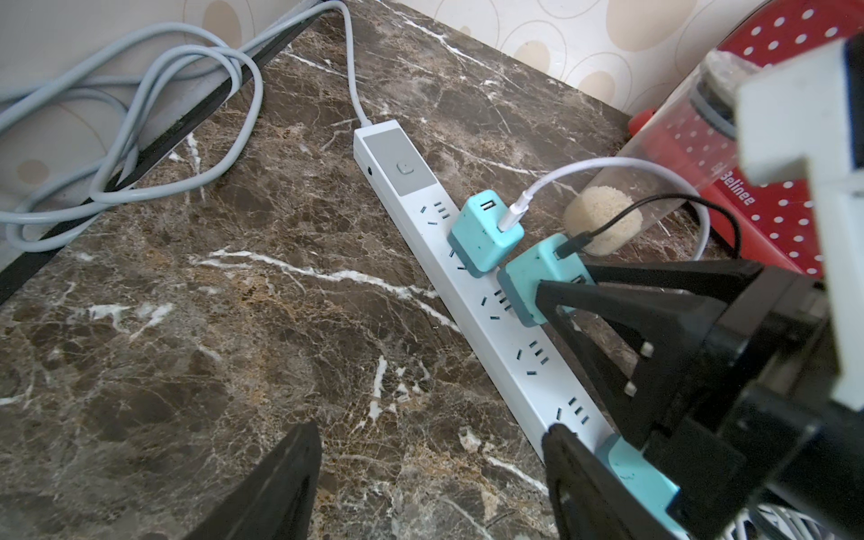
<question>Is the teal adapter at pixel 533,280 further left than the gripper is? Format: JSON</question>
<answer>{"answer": false}</answer>
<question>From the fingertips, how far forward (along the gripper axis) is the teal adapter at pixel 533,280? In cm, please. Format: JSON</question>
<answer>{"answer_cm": 9}</answer>
